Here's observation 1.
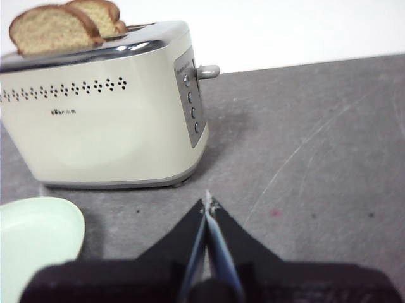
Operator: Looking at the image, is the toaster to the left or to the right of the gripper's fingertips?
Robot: left
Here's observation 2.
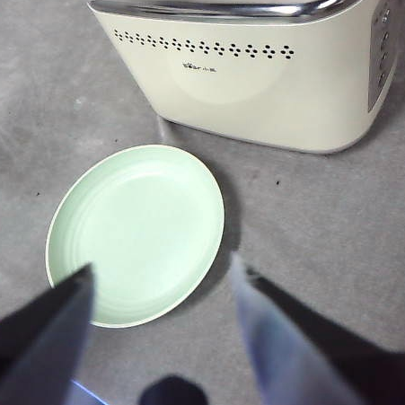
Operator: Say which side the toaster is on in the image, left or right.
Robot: right
